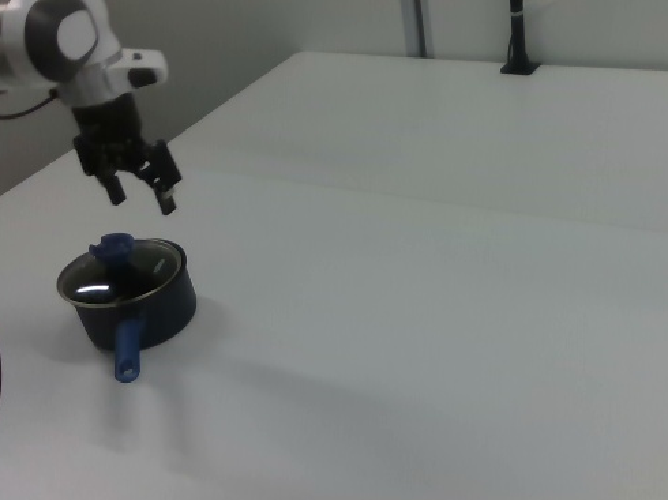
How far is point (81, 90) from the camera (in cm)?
97.0
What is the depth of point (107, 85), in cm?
97.7
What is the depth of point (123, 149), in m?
1.043
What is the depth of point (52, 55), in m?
0.859
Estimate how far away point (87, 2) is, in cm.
93.2
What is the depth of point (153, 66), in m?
0.990
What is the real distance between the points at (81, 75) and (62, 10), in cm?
10.3
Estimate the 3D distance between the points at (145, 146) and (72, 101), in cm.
9.9
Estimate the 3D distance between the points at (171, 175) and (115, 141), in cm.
8.0
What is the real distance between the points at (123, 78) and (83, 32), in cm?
9.4
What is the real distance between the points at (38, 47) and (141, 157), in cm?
22.1
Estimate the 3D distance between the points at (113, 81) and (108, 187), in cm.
18.6
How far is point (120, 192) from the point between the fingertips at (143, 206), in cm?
4.5
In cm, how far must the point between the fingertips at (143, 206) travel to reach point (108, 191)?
5.2
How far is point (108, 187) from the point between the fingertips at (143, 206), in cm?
5.3
